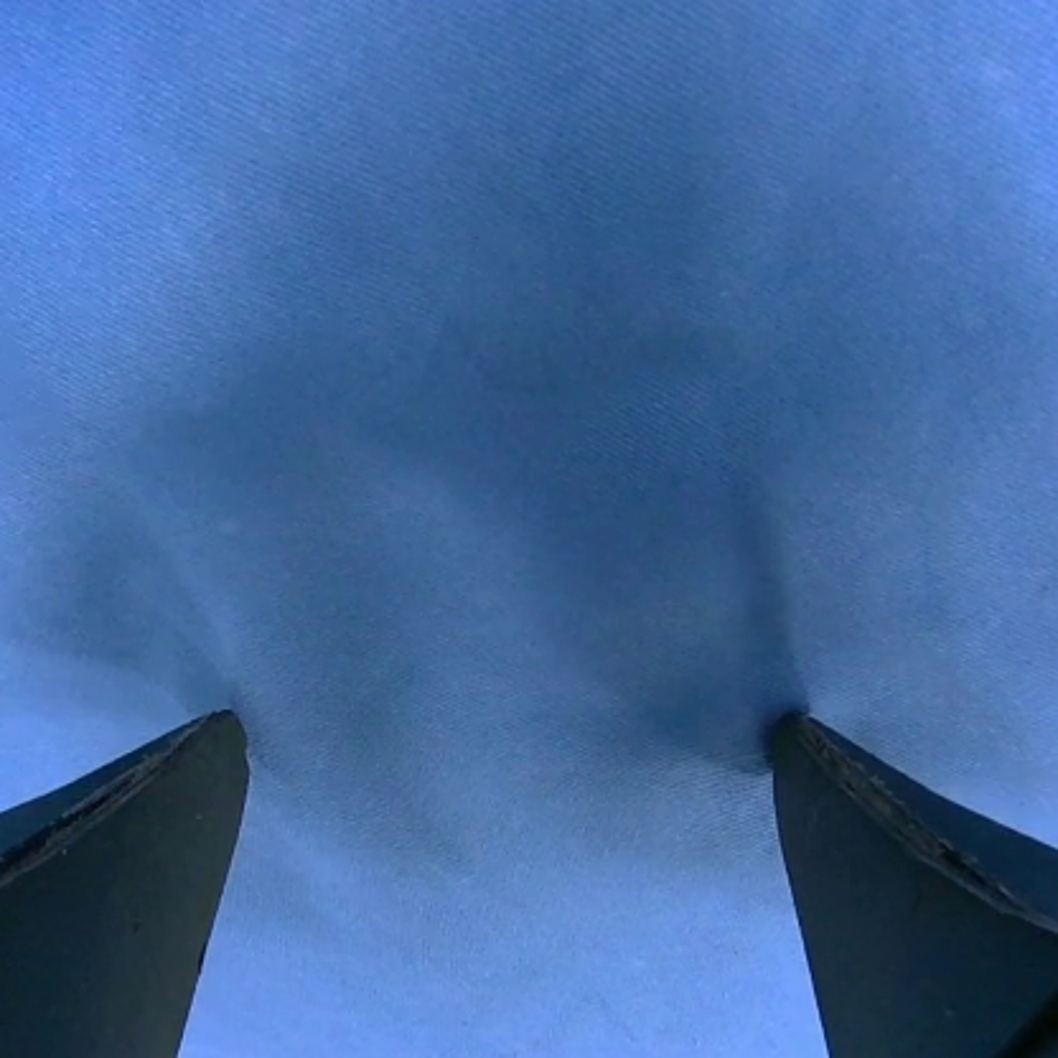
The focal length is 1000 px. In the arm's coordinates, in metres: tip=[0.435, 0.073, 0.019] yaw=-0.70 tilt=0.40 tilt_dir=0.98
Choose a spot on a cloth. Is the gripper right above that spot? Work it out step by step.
Cloth: pixel (494, 395)
Spot straight below the gripper: (514, 717)
Offset right in the image ≈ -0.001 m
Offset up in the image ≈ 0.050 m
Image right, in the arm's axes = (cos(yaw), sin(yaw)) = (cos(-0.70), sin(-0.70)) = (0.765, -0.644)
Image up, in the arm's axes = (-sin(yaw), cos(yaw)) = (0.644, 0.765)
Move = offset right · image right + offset up · image up = -0.001 · (0.765, -0.644) + 0.050 · (0.644, 0.765) = (0.031, 0.039) m
Target = tip + move = (0.435, 0.073) + (0.031, 0.039) = (0.466, 0.112) m
Length of the move = √(0.031² + 0.039²) = 0.050 m
Lined up (within 0.02 m)? 0.050 ≥ 0.02, so no
